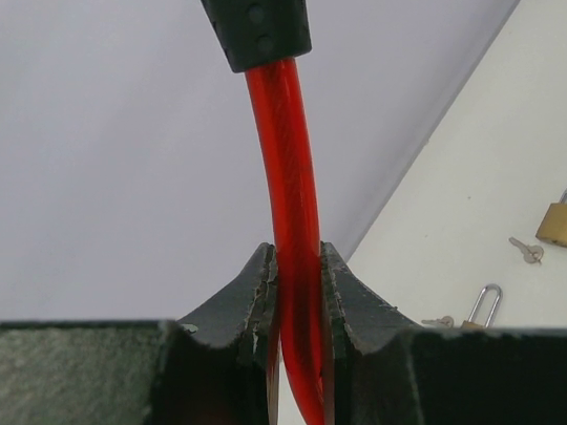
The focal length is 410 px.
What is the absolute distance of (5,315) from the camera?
0.569m

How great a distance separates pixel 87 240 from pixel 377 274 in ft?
1.331

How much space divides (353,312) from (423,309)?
446mm

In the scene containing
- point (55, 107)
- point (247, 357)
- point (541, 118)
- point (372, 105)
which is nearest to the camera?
point (247, 357)

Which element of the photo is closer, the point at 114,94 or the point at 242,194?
the point at 114,94

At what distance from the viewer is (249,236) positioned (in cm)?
63.7

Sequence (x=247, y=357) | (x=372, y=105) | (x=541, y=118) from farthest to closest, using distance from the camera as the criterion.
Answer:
(x=372, y=105)
(x=541, y=118)
(x=247, y=357)

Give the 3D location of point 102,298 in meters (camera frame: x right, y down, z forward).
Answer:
(-0.258, 0.123, 0.600)

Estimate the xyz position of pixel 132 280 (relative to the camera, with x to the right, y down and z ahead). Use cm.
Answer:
(-21.7, 9.8, 60.5)

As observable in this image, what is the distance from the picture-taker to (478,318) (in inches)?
16.68

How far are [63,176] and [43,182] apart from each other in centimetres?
2.4

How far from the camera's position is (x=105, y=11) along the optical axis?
1.652 ft

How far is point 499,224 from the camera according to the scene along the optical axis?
0.459 meters

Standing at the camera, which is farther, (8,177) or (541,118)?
(8,177)

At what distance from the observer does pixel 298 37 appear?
9.5cm

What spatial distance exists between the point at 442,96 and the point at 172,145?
17.17 inches

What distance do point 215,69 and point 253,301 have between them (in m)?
0.519

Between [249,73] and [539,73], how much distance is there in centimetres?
55.8

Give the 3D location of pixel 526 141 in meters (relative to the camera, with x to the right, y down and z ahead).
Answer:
(0.295, -0.086, 0.481)

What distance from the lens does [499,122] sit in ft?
1.751

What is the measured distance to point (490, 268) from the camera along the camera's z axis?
0.441 m

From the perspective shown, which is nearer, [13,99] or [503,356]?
[503,356]

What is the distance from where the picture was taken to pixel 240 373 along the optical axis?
0.053m
